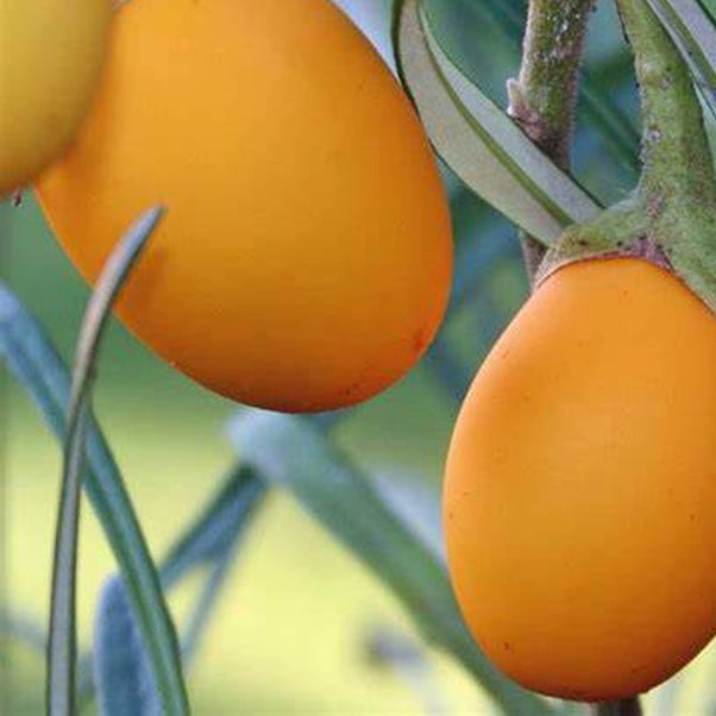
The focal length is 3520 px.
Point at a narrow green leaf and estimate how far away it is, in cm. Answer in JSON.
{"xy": [370, 537], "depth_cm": 21.1}
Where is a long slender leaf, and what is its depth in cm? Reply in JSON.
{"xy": [171, 571], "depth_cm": 23.6}
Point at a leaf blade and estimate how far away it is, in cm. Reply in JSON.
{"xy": [75, 462], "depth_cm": 16.2}
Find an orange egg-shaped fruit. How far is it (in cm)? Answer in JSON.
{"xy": [258, 188], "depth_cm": 15.9}
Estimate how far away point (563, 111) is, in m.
0.174
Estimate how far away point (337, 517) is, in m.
0.211
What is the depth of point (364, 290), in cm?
16.2
